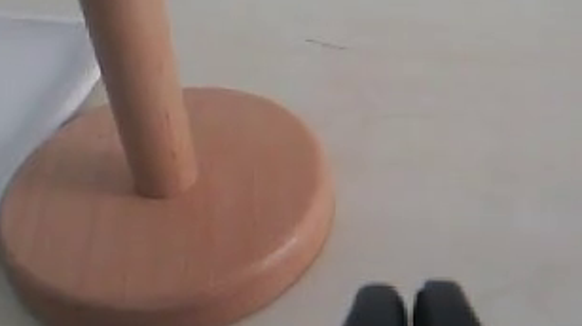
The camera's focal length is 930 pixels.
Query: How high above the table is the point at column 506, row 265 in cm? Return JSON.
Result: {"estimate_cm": 0.0}
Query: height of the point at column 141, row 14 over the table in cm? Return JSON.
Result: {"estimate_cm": 10.5}
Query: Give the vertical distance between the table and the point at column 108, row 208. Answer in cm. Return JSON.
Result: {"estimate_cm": 2.1}
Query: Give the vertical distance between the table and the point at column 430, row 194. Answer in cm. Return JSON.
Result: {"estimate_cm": 0.0}
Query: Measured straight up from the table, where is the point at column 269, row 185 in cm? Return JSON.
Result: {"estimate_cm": 2.0}
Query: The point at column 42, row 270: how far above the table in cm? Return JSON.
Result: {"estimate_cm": 2.0}
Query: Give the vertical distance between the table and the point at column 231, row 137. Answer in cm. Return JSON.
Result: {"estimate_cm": 2.1}
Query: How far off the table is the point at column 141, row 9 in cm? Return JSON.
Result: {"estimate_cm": 10.7}
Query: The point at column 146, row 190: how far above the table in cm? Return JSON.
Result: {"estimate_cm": 2.5}
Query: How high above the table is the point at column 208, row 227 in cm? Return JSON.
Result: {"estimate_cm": 2.0}
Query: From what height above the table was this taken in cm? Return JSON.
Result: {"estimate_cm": 25.8}
